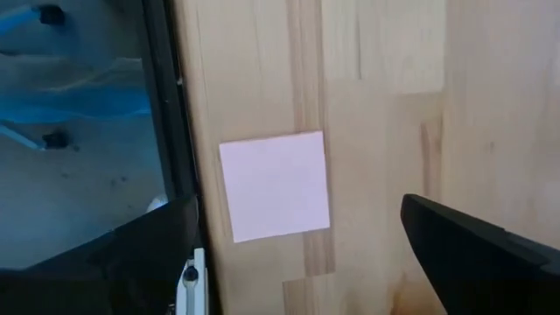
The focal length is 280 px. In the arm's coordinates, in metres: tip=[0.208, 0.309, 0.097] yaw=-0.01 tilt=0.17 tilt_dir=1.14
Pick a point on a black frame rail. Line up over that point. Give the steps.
Black frame rail: at (171, 105)
Going straight down, the gripper lands at: (282, 154)
Error right in the image ~ -0.076 m
Error up in the image ~ 0.036 m
Image right, in the arm's axes = (cos(yaw), sin(yaw)) = (cos(-0.01), sin(-0.01)) = (1.000, -0.010)
Image up, in the arm's axes = (-sin(yaw), cos(yaw)) = (0.010, 1.000)
Move = error right * image right + error up * image up = -0.076 * (1.000, -0.010) + 0.036 * (0.010, 1.000) = (-0.076, 0.037) m
Target = tip + move = (0.208, 0.309) + (-0.076, 0.037) = (0.132, 0.346) m
Length of the move = sqrt((-0.076)**2 + 0.037**2) = 0.085 m
Lined up before moving (within 0.02 m)? 0.085 >= 0.02, so no
